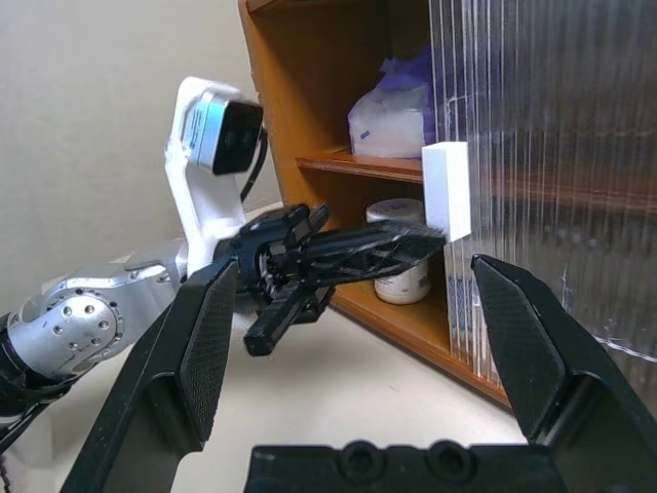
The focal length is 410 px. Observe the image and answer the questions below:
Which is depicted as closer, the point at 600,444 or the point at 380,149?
the point at 600,444

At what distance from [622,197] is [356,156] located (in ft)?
0.714

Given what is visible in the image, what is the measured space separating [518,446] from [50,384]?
0.287 metres

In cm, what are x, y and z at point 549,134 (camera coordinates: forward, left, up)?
(19.4, -10.9, 5.4)

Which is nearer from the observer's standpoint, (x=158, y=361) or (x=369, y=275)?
(x=158, y=361)

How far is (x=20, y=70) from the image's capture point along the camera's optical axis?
79.2 centimetres

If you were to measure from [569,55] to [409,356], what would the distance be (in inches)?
9.91

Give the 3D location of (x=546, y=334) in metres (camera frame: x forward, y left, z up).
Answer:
(0.075, -0.041, -0.016)

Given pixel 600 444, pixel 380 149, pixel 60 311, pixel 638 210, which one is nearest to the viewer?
pixel 600 444

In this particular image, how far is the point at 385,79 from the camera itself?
0.329 m

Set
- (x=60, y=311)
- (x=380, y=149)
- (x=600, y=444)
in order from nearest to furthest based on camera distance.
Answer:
(x=600, y=444) → (x=60, y=311) → (x=380, y=149)

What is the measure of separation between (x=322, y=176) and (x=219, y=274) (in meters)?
0.339

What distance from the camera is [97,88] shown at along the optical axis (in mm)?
853

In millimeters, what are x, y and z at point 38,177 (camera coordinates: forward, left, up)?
(848, 603, 147)

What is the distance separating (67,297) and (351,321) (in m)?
0.253

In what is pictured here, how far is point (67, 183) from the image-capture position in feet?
2.870

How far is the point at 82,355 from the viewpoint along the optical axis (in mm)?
250

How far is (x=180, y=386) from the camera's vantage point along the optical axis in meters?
0.069

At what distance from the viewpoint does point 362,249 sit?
0.187m

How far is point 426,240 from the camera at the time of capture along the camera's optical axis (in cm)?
19.9

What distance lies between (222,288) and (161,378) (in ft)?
0.099

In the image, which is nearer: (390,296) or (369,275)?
(369,275)

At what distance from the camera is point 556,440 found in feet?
0.241
